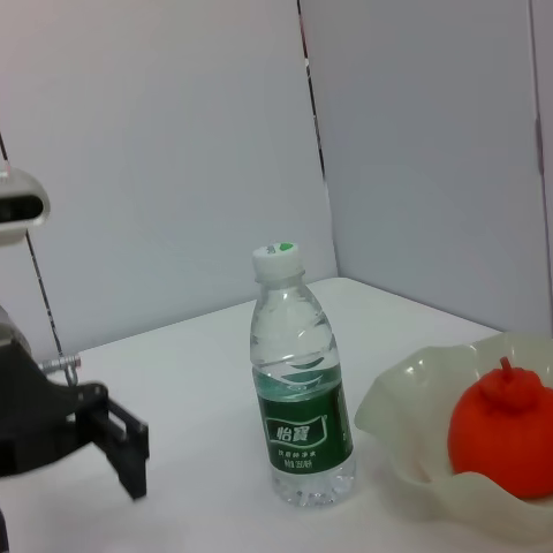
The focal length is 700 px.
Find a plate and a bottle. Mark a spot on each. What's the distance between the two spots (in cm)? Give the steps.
Plate: pixel (423, 449), depth ≈ 49.6 cm
Bottle: pixel (300, 399), depth ≈ 44.9 cm
Offset across the image ≈ 10.0 cm
Depth offset = 49.6 − 44.9 = 4.7 cm
Distance = √(offset across the image² + depth offset²) = √(10.0² + 4.7²) = 11.0 cm
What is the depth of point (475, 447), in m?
0.445
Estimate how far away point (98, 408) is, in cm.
40.4
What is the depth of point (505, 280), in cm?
68.3
